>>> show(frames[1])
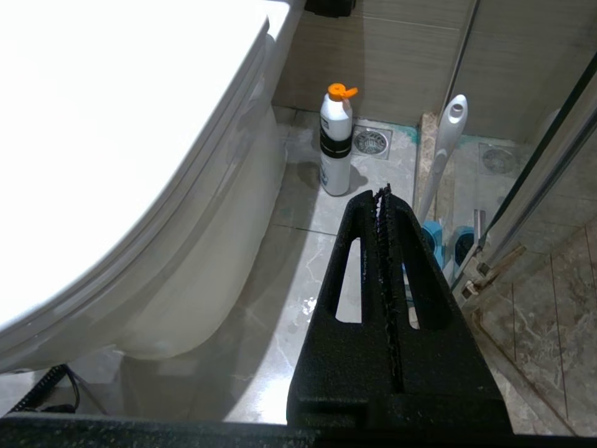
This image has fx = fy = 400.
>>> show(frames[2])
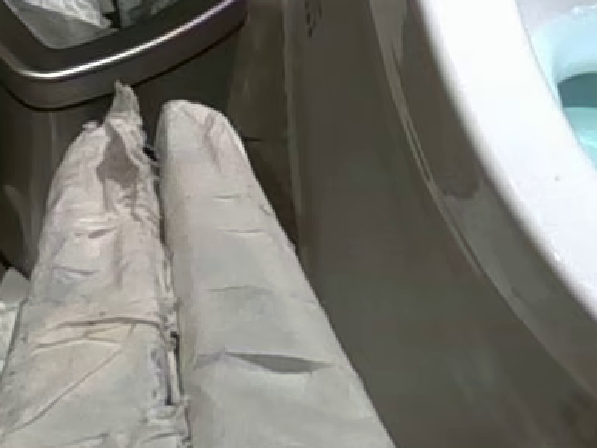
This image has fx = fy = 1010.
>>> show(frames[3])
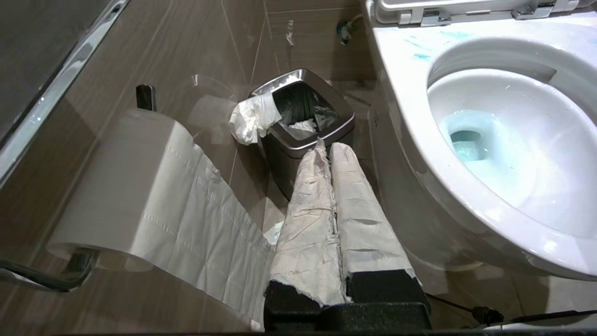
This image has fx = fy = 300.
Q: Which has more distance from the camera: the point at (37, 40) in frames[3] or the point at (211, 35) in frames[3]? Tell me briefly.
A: The point at (211, 35) in frames[3] sits farther back.
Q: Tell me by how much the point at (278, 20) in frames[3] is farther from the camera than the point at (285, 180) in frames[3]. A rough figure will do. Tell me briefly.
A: Estimated 22 centimeters.
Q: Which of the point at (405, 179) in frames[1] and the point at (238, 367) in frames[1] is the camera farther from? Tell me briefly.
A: Probably the point at (405, 179) in frames[1].
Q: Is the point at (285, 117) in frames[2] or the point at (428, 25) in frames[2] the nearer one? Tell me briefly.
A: Going with the point at (428, 25) in frames[2].
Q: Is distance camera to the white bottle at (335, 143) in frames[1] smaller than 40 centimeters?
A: No.
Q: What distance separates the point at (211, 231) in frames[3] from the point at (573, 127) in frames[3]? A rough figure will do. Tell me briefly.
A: It comes to 63 centimeters.
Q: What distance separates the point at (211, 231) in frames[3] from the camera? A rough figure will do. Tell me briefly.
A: Estimated at 27 centimeters.
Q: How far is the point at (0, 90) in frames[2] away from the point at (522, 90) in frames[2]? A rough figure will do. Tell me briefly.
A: Roughly 30 centimeters in a straight line.
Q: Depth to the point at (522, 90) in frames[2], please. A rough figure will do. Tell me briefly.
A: I'd estimate 46 centimeters.
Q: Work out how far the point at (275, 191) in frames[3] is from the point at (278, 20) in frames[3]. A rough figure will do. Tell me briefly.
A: Roughly 55 centimeters in a straight line.
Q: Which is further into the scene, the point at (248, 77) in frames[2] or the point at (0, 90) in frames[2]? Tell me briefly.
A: The point at (248, 77) in frames[2] sits farther back.
